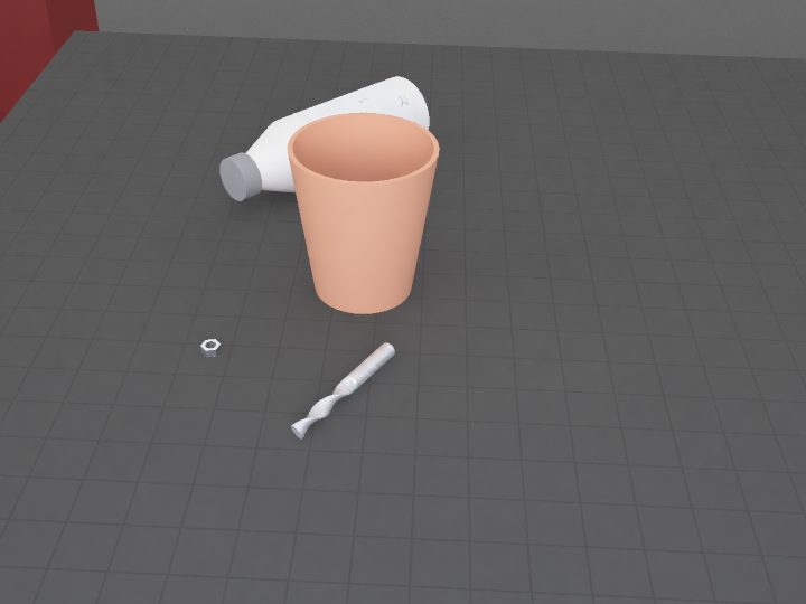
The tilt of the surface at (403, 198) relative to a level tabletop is 82 deg.
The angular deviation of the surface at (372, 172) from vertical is 8 deg.
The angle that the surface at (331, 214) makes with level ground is 82 deg.
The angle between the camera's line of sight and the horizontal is 37 deg.
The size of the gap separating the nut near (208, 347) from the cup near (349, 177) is 7cm.
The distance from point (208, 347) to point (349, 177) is 14cm.
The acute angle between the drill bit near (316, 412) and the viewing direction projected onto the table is 33 deg.
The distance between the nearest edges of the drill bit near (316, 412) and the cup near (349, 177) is 4cm.
